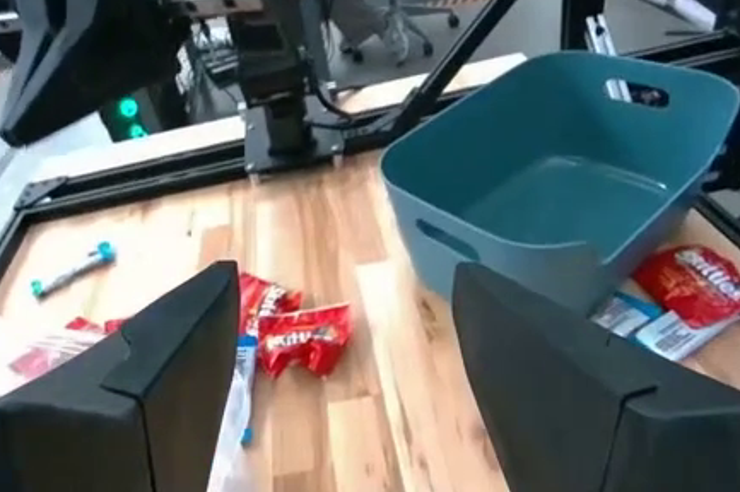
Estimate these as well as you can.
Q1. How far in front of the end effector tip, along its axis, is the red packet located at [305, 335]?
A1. Around 30 cm to go.

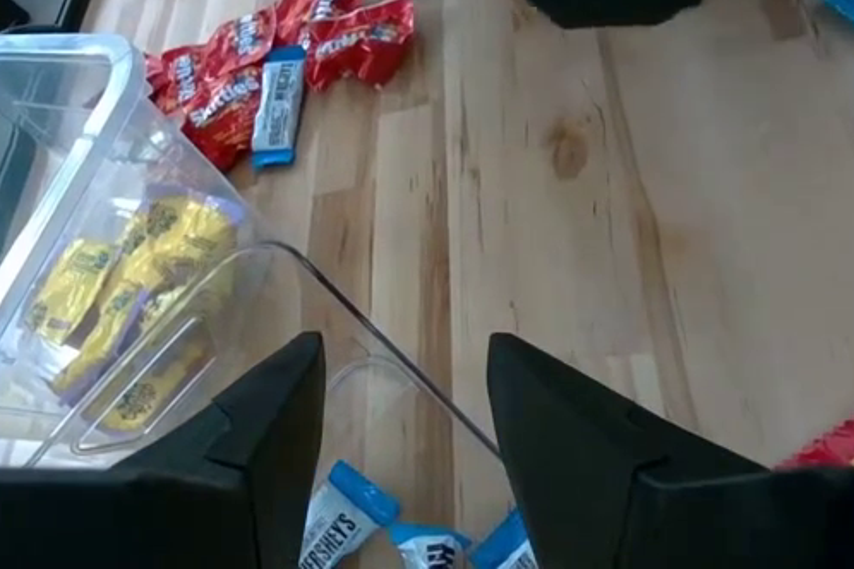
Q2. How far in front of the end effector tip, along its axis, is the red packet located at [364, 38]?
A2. Around 30 cm to go.

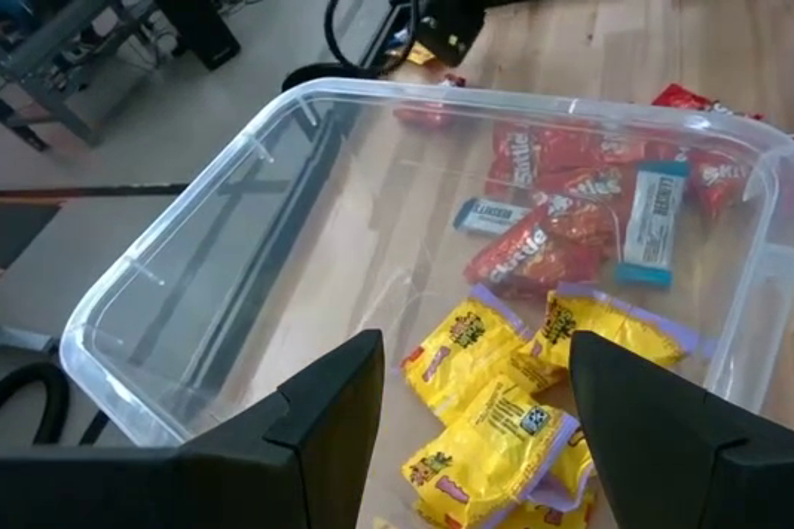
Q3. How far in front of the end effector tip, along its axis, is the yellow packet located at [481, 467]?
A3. Around 8 cm to go.

